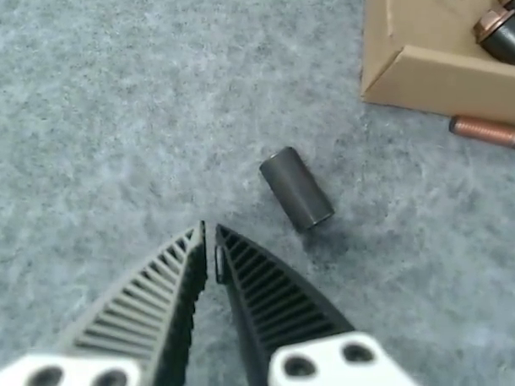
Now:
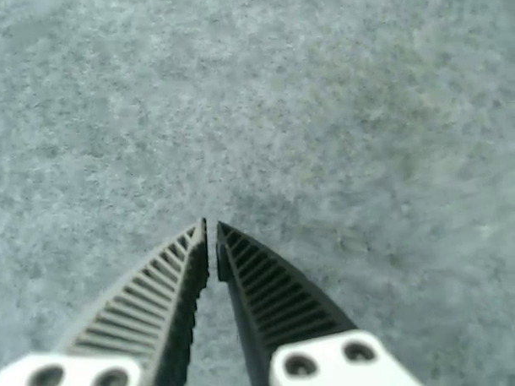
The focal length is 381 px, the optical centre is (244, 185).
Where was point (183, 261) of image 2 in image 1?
on the gripper
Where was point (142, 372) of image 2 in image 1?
on the gripper
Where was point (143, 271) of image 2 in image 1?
on the gripper
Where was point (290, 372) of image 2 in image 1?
on the gripper
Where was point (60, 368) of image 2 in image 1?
on the gripper
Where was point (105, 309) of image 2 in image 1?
on the gripper
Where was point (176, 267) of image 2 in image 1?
on the gripper
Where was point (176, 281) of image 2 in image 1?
on the gripper
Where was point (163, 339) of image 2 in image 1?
on the gripper
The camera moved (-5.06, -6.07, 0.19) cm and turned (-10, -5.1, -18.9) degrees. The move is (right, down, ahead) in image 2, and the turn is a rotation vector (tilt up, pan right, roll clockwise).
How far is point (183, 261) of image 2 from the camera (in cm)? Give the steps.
Same point in image 1: it moves with the camera, so can't triangulate
Estimated depth ≈ 10.7 cm
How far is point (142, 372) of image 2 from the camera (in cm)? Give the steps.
Same point in image 1: it moves with the camera, so can't triangulate
Estimated depth ≈ 7.2 cm
